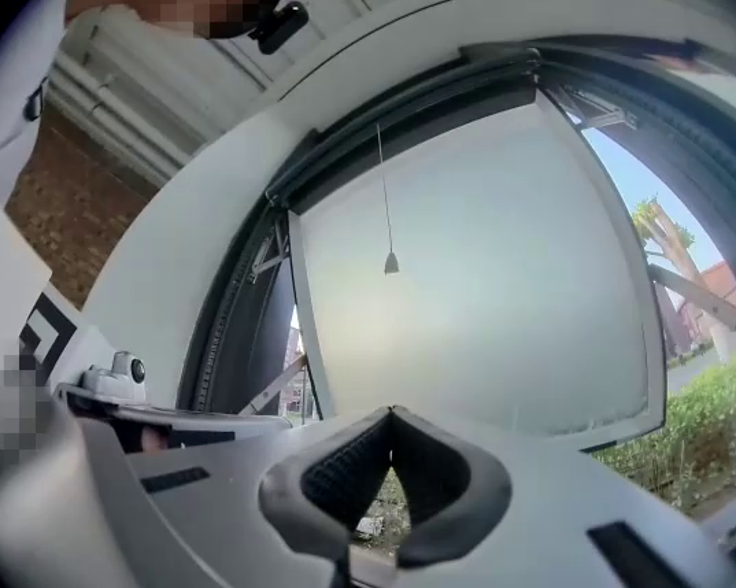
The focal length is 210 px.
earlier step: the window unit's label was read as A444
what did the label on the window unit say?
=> it said A444
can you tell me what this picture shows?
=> a wrist-camera view of a dark two-fingered gripper in front of an open frosted window, with a cord and a small grey end piece hanging down, and greenery outside.
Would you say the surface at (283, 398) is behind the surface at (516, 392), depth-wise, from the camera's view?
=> yes
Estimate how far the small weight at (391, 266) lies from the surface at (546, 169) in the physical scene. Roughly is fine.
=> 408 millimeters
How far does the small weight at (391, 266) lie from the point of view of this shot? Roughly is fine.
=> 477 millimeters
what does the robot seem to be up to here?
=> probably reaching for the hanging pull cord
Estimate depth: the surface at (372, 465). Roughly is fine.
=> 79 millimeters
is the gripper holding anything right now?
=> no, it doesn't look like there's anything between its fingers.
